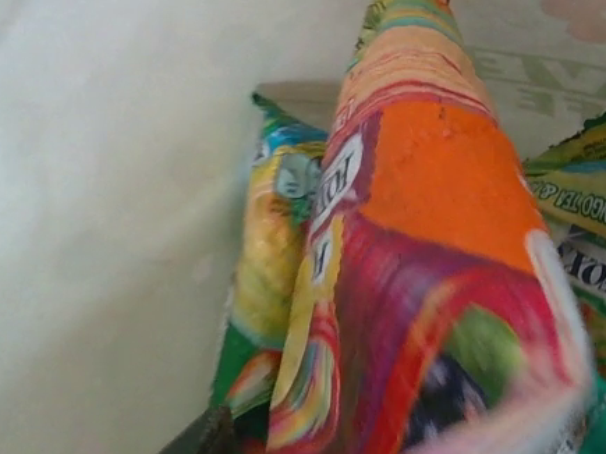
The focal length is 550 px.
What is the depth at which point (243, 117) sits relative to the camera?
0.14m

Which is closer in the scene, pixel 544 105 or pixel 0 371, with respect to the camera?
pixel 0 371

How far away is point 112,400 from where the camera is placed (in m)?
0.14

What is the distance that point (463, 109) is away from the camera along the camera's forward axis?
0.08 m

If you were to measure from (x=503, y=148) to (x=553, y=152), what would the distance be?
0.10 metres

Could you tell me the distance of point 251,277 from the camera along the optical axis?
0.460ft

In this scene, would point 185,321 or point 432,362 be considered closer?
point 432,362

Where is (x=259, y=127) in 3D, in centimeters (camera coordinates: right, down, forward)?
(-1.1, -2.5, 14.2)

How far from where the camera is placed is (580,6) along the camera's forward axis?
0.10 metres

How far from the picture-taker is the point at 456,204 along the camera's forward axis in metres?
0.07

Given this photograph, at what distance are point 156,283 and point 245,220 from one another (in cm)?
2.7

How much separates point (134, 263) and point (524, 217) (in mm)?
94

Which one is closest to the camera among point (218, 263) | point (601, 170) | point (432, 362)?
point (432, 362)

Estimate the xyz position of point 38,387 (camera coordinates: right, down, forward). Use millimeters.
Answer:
(-56, 34, 119)

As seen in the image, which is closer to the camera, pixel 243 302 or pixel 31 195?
pixel 31 195

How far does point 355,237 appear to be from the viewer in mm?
84

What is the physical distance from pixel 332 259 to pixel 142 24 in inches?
1.94

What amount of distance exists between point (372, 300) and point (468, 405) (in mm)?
20

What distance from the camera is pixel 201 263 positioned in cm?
15.2

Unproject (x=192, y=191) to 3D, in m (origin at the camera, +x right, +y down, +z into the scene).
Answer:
(-0.027, -0.009, 0.138)

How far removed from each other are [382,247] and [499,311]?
0.78 inches

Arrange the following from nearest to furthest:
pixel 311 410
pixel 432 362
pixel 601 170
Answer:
pixel 432 362
pixel 311 410
pixel 601 170

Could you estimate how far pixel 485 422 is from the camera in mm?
61
